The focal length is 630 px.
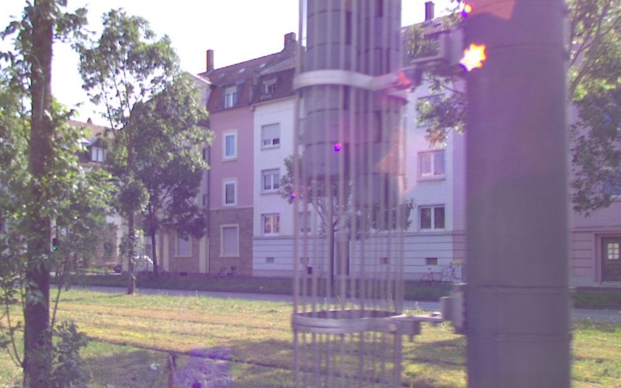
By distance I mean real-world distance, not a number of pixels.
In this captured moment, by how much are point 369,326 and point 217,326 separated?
2821mm

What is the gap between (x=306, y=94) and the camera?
2520 mm

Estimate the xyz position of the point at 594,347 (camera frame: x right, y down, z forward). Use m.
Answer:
(3.87, 2.07, 9.00)

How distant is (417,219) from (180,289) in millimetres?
14291

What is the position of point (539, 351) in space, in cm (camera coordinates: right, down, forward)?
(303, 207, 864)

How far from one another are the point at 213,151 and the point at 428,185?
17738 millimetres

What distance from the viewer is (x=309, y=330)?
10.9 m

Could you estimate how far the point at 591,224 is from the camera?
1263 inches

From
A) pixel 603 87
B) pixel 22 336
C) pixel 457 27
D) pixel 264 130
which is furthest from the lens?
pixel 264 130

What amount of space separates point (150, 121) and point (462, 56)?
20869 mm

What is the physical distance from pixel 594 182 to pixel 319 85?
32.8 metres

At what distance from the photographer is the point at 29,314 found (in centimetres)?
1380

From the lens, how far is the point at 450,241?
119ft

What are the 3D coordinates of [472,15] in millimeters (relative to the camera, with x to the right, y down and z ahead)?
(529, -570, 2208)

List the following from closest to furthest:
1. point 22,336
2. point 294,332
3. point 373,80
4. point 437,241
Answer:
point 373,80 → point 22,336 → point 294,332 → point 437,241

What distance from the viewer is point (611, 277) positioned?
1251 inches

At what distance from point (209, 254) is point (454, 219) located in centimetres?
1921

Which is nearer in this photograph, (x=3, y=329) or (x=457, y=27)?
(x=457, y=27)

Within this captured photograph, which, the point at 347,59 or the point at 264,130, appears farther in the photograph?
the point at 264,130

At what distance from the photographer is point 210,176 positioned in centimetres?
4747

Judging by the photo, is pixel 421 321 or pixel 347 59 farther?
pixel 421 321

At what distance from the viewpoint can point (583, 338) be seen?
34.2 feet

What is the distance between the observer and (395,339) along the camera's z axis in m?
9.80
